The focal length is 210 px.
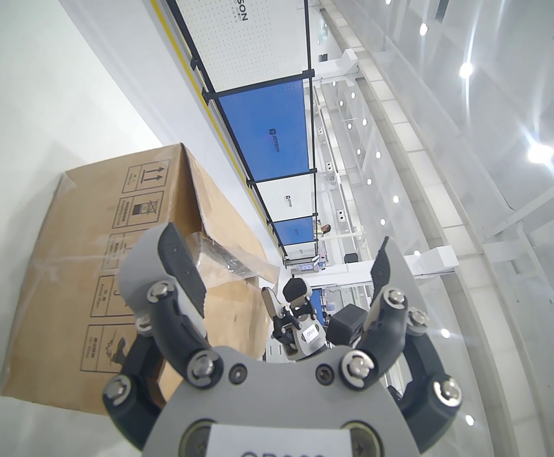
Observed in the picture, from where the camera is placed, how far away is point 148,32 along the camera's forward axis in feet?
4.397

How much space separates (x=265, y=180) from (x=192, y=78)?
5.848 feet

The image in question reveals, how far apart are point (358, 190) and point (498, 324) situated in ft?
16.557

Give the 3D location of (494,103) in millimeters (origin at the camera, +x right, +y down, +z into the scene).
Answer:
(3913, -2320, 3408)

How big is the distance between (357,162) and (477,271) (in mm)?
4771

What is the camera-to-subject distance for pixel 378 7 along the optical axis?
18.006 feet

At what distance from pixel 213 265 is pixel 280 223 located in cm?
441.0

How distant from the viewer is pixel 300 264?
6.532 meters

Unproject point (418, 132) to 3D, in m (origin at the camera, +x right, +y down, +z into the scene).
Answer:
(3.578, -2.525, 5.266)

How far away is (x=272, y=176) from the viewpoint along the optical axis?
11.208 feet

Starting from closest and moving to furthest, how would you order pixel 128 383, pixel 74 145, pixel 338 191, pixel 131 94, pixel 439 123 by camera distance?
1. pixel 128 383
2. pixel 74 145
3. pixel 131 94
4. pixel 439 123
5. pixel 338 191

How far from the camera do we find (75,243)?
0.184 meters

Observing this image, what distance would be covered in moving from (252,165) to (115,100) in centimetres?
295.8

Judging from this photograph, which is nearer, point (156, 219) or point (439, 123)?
point (156, 219)

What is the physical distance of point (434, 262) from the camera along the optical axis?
14.702 feet

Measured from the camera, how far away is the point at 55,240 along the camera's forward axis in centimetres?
19.1

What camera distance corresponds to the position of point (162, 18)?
58.86 inches

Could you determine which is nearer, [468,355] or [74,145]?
[74,145]

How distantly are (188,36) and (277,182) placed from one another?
2.177 metres

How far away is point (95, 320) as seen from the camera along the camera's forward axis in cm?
15.3

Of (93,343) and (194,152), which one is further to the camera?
(194,152)

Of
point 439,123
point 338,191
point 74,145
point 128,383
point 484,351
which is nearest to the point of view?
point 128,383

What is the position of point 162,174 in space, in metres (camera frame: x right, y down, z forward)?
(-0.116, -0.054, 0.199)
